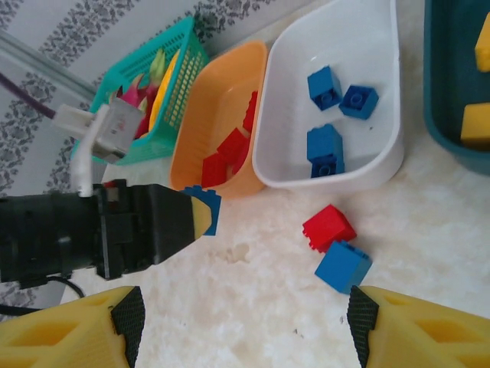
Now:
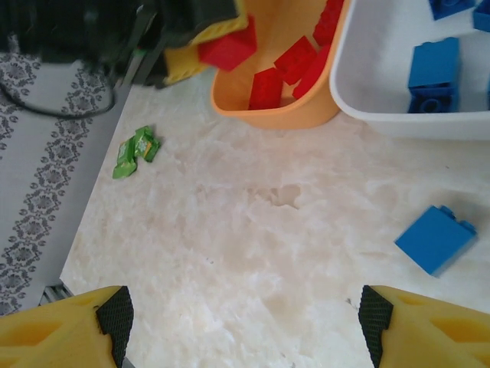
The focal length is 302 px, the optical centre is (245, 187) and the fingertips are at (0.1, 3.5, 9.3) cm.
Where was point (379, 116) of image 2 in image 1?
[293, 182]
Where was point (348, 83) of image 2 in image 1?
[266, 160]
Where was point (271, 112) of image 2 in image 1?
[219, 187]
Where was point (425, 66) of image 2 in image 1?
[316, 144]
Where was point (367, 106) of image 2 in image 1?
[285, 175]
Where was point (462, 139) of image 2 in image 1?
[349, 191]
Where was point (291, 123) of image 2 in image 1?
[235, 193]
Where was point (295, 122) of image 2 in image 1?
[238, 192]
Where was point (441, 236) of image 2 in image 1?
[344, 263]
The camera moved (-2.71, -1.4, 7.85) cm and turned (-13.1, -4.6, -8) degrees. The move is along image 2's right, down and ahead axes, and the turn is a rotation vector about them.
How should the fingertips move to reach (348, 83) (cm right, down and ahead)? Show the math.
Match in image 1: (266, 160)
Lens distortion: small
Without the rotation = (266, 160) rotated by (13.1, 4.6, 8) degrees = (301, 92)
Shift in x = 301 - 348 = -47 px
Pixels from centre = 301 - 245 = 56 px
Depth = (focal length * move right - pixels from centre * move ahead) / shift = (302 * (-2.71) - 56 * 7.85) / (-47) = (-818.42 - 439.6) / (-47) = -1258.02 / (-47) = 26.8 cm
Right of the camera ~ 9.3 cm
Down from the camera ~ -9.3 cm
From the fingertips = (right, down, depth) - fingertips = (9.3, -9.3, 26.8) - (0.1, 3.5, 9.3) = (9.2, -12.8, 17.5) cm
Between the fingers? no
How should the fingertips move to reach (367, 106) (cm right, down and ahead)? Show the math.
Match in image 1: (285, 175)
Lens distortion: small
Without the rotation = (285, 175) rotated by (13.1, 4.6, 8) degrees = (318, 111)
Shift in x = 318 - 367 = -49 px
Pixels from centre = 318 - 245 = 73 px
Depth = (focal length * move right - pixels from centre * move ahead) / shift = (302 * (-2.71) - 73 * 7.85) / (-49) = (-818.42 - 573.05) / (-49) = -1391.47 / (-49) = 28.4 cm
Right of the camera = (x - centre x) * depth / focal length = (367 - 245) * 28.4 / 302 = 11.5 cm
Down from the camera = (y - centre y) * depth / focal length = (106 - 187) * 28.4 / 302 = -7.6 cm
From the fingertips = (right, down, depth) - fingertips = (11.5, -7.6, 28.4) - (0.1, 3.5, 9.3) = (11.4, -11.1, 19.1) cm
Between the fingers? no
